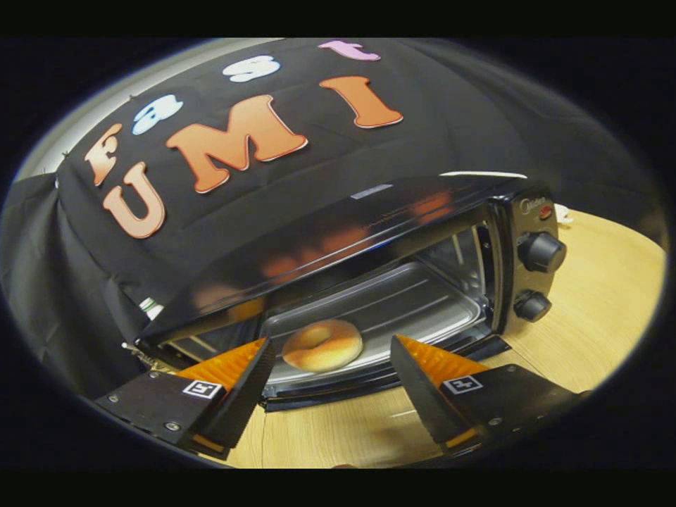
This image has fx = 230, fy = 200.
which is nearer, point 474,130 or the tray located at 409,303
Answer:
the tray located at 409,303
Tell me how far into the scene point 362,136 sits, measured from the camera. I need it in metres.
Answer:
0.578 metres
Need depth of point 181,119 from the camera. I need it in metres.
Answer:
0.459 metres
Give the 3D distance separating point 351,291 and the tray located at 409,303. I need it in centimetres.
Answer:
8.8 centimetres
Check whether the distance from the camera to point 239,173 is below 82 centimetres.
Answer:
yes
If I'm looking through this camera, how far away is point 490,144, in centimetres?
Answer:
59.4 centimetres
